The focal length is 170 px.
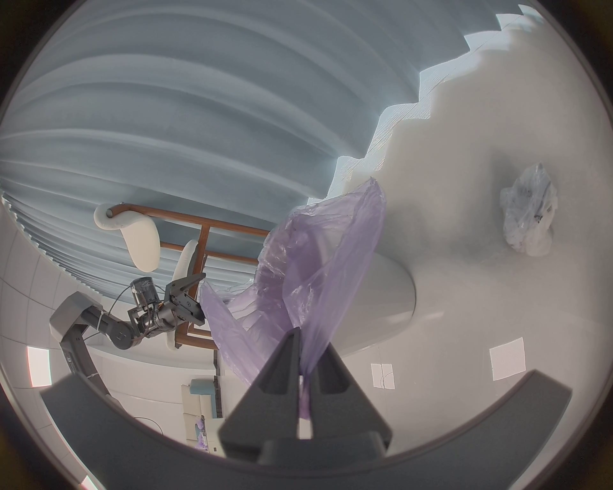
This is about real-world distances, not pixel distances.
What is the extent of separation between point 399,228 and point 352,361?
13.63 inches

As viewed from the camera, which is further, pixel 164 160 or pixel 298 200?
pixel 298 200

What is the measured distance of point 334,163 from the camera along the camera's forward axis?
54.7 centimetres

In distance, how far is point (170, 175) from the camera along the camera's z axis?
1.406ft

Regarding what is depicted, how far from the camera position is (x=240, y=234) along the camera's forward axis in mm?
746

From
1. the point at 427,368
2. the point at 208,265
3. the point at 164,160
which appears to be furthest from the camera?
the point at 208,265

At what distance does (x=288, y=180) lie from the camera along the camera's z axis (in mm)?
491

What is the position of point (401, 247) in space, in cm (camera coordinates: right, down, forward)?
(20.5, 0.5, 32.7)

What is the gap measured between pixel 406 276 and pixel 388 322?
0.382 ft

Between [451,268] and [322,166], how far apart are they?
47.1 centimetres

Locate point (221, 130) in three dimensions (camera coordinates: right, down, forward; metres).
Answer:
(-0.231, -0.313, 0.366)

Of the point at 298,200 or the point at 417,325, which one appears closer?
the point at 417,325

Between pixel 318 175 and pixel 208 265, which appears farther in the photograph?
pixel 208 265

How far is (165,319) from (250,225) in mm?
431

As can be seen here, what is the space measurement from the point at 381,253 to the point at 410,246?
0.074 m

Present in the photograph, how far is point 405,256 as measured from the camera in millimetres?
314

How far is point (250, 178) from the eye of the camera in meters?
0.546

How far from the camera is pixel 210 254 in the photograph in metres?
0.777

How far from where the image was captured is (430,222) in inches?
11.00

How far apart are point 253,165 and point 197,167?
0.714 feet

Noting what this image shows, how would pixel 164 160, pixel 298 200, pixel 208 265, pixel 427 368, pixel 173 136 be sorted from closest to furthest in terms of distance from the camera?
pixel 427 368 → pixel 173 136 → pixel 164 160 → pixel 298 200 → pixel 208 265

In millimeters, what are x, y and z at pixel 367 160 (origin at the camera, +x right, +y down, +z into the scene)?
(193, -266, 470)

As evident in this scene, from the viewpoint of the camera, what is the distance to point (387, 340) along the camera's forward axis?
0.304 metres
